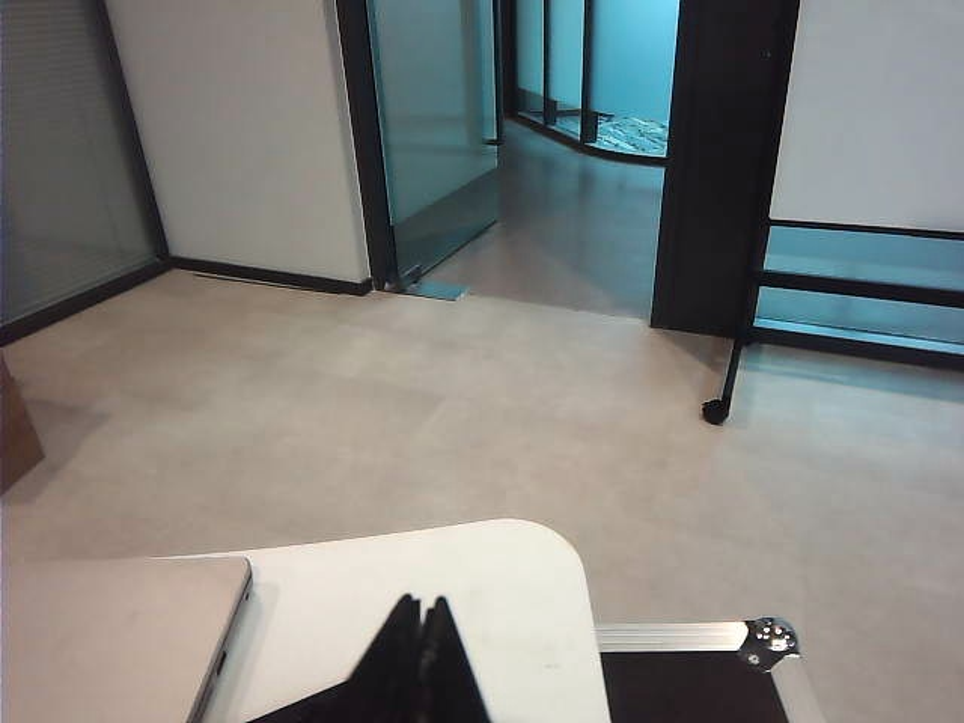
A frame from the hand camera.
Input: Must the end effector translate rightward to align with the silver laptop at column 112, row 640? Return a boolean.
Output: False
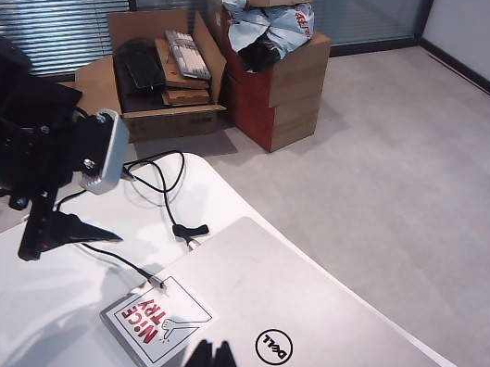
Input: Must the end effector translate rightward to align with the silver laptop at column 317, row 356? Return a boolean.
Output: True
